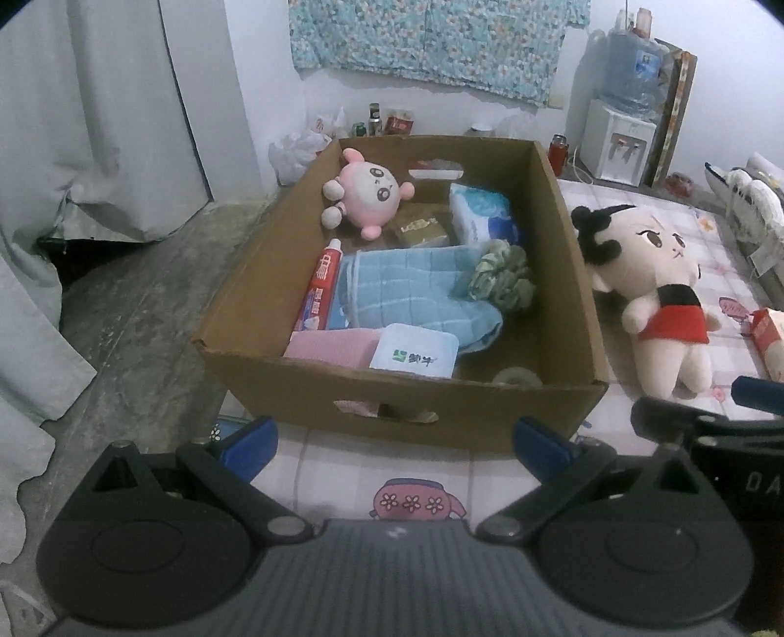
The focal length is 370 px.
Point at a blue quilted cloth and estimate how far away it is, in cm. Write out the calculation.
Position in the image: (407, 294)
Edge pixels: (331, 309), (477, 300)
Span in the image = sqrt((477 - 331)^2 + (309 - 300)^2) = 146 px
Physical span ≈ 15.4 cm
Depth = focal length * physical span / span in the image = 370 * 15.4 / 146 = 39.0 cm
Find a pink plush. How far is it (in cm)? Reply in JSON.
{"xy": [365, 191], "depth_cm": 44.9}
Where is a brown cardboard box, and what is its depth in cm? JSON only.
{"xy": [569, 235], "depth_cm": 28.7}
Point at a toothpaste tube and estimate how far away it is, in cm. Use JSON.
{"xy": [321, 287], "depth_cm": 41.0}
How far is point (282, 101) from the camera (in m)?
1.329
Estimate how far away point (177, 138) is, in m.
1.106
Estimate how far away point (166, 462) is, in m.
0.080
